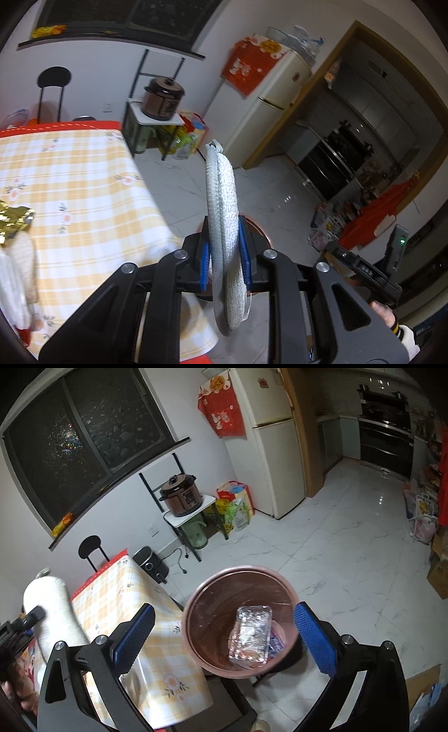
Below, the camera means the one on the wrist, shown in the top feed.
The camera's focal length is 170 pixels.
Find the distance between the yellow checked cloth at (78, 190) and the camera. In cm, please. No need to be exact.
27 cm
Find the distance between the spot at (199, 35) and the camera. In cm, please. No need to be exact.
112 cm
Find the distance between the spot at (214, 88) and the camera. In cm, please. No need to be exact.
164 cm
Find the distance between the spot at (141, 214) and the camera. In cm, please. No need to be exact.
30 cm
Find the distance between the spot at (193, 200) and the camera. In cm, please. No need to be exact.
140 cm
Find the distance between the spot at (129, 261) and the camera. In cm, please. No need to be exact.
24 cm
